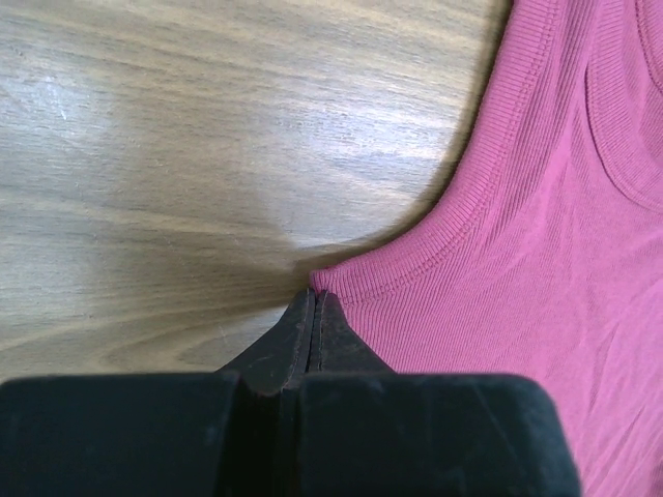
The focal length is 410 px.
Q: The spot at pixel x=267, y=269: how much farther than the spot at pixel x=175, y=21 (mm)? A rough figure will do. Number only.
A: 36
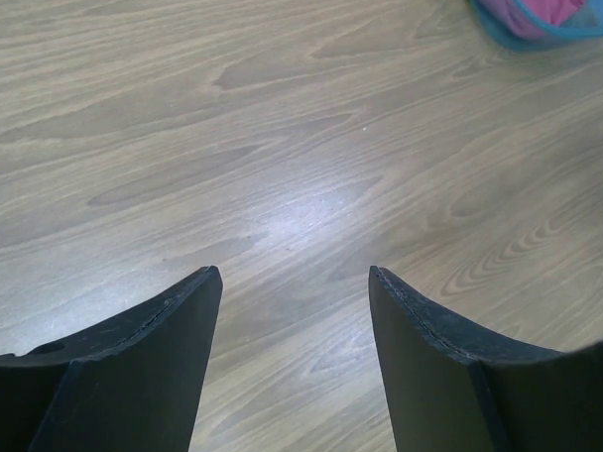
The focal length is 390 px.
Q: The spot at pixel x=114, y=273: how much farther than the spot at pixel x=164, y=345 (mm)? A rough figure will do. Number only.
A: 224
